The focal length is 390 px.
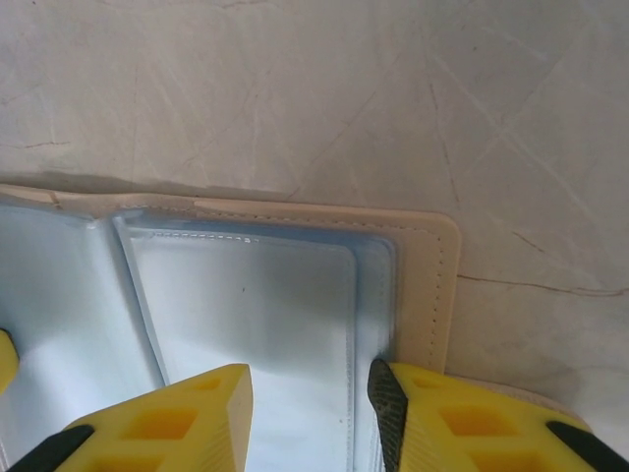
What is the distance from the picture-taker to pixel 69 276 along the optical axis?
0.114 meters

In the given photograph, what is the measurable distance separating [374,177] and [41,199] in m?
0.093

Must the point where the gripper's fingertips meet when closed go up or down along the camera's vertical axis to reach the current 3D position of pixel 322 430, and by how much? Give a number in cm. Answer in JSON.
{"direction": "down", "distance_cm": 1.8}

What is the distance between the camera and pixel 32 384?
14.8 cm

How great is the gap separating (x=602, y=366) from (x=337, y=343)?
55 mm

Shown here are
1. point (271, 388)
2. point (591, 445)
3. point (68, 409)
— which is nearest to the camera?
point (591, 445)

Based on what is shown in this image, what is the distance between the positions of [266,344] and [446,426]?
50 mm

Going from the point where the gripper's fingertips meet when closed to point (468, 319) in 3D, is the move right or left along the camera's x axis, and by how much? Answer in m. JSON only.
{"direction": "right", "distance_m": 0.033}

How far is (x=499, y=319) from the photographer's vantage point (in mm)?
81

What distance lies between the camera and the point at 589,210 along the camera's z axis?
6.6 centimetres

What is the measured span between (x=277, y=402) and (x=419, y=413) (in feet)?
0.172

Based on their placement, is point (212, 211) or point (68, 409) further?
point (68, 409)

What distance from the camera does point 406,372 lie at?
0.082 metres

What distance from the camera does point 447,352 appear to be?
89mm

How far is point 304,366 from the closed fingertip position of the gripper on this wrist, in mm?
7

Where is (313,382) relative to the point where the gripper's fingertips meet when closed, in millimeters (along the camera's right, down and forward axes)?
(-1, 2, 7)

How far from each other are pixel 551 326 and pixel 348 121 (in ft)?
0.192

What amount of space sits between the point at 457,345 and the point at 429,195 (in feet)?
0.121

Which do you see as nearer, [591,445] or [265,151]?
[591,445]

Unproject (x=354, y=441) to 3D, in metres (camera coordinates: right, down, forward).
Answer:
(0.012, 0.056, 0.105)

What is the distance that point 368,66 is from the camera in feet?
0.222

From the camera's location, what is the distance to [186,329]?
0.348ft

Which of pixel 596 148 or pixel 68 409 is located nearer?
pixel 596 148

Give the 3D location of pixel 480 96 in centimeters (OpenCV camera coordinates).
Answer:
(2.8, -2.3, 6.4)

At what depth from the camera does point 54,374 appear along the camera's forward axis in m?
0.140

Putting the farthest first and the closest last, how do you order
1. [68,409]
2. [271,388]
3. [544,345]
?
[68,409] > [271,388] > [544,345]

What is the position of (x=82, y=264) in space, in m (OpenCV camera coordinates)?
(-0.065, 0.008, 0.110)
